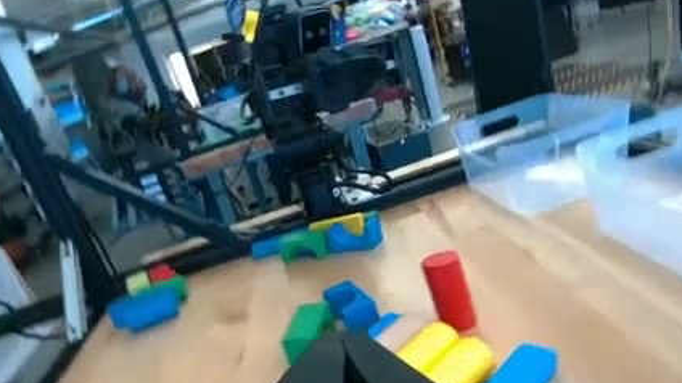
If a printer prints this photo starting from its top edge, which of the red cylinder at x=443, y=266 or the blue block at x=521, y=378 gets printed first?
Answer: the red cylinder
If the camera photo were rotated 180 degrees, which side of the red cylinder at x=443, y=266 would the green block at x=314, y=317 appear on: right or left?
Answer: right
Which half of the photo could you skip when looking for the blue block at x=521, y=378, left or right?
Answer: left
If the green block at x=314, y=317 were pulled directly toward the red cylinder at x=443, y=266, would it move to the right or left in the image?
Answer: right
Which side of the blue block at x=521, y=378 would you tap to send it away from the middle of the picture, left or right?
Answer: left
